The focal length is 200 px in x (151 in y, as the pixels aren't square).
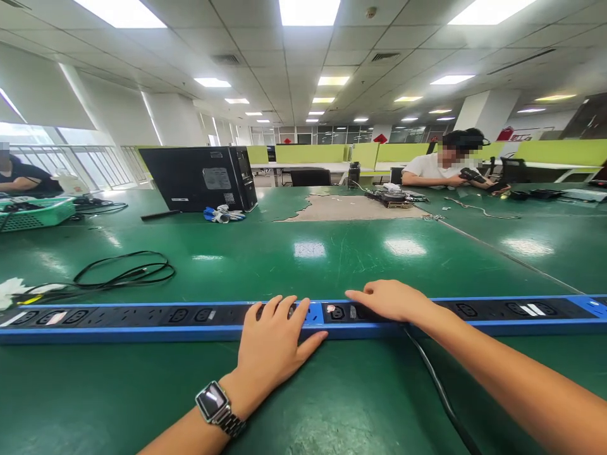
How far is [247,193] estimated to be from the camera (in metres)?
0.941

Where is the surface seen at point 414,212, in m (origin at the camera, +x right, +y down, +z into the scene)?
(0.512, -0.093, 0.920)

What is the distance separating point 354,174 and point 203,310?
1389mm

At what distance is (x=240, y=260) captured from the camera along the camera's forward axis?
543 mm

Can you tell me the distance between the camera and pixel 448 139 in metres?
1.422

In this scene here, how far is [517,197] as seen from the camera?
1.178m

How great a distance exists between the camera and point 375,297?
29.1 centimetres

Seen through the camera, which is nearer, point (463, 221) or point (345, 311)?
point (345, 311)

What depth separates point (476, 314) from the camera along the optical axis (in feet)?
1.027

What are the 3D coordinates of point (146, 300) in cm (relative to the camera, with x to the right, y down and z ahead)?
(-33.1, 20.2, 40.8)

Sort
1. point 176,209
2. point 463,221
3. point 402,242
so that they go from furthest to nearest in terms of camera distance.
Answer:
point 176,209 → point 463,221 → point 402,242

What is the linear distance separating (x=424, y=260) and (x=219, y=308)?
1.690 feet

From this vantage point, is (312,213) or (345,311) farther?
(312,213)

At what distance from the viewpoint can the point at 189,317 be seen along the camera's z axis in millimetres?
311

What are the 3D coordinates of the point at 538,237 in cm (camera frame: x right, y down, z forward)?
(82.3, 4.6, 70.1)

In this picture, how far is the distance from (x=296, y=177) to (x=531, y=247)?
5.834 feet

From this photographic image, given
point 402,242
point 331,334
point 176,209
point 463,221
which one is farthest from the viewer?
point 176,209

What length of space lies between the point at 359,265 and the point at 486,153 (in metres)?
5.447

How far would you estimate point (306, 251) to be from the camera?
0.582 metres

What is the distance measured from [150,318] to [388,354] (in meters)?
0.373

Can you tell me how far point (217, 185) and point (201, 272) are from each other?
58.4 cm

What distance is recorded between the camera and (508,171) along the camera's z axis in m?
2.073
